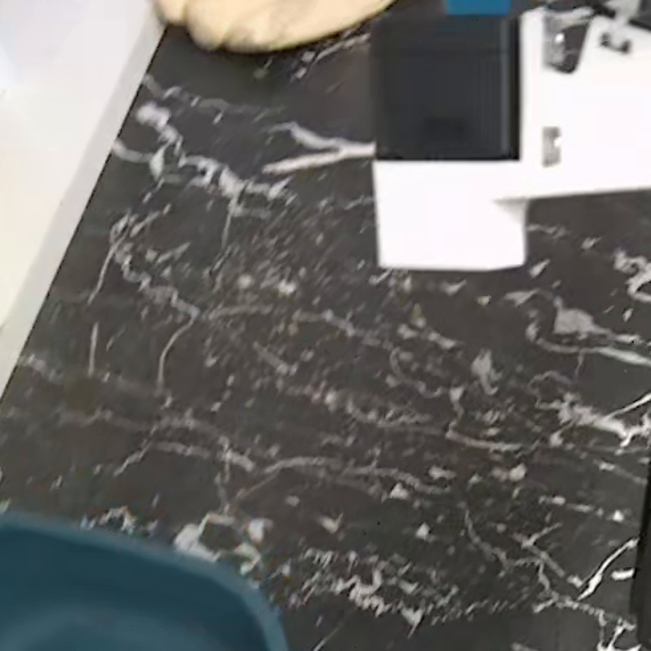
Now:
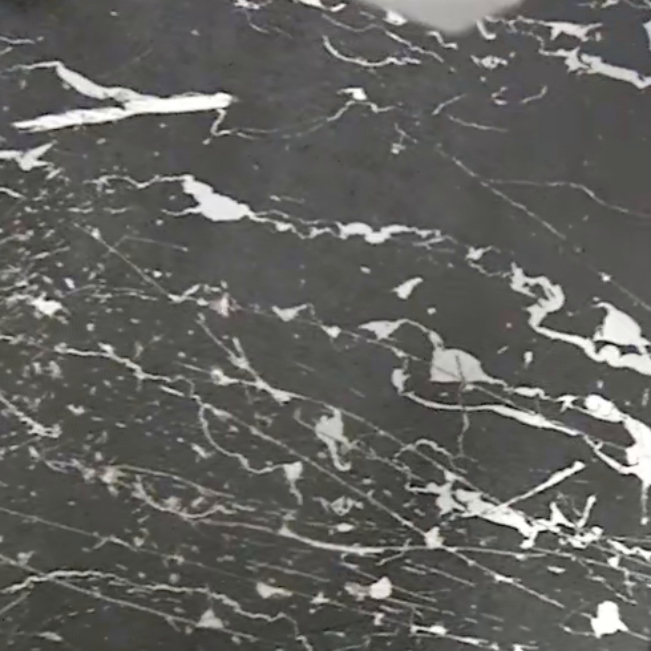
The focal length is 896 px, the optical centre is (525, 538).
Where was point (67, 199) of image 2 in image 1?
[299, 216]
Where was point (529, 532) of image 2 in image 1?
[626, 435]
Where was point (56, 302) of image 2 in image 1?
[293, 284]
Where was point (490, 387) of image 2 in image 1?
[599, 335]
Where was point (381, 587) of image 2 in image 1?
[518, 472]
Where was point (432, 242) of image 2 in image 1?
[557, 236]
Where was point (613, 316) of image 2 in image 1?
out of view
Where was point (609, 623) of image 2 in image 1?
out of view
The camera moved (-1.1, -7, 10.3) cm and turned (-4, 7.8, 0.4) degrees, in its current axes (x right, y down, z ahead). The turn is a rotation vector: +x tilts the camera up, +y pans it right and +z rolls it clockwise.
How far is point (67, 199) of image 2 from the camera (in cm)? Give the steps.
Same point in image 1: (299, 216)
Lens distortion: small, but non-square pixels can throw off triangulation
Depth by eye ≈ 32.5 cm
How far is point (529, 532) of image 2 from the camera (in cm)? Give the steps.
Same point in image 1: (626, 435)
Lens distortion: small, but non-square pixels can throw off triangulation
Depth by eye ≈ 29.5 cm
